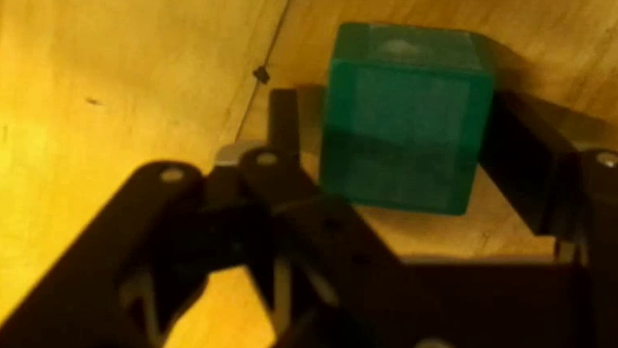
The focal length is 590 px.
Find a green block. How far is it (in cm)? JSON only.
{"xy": [403, 127], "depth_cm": 14.2}
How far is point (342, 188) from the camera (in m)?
0.15
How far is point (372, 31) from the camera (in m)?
0.16
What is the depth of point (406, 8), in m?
0.16
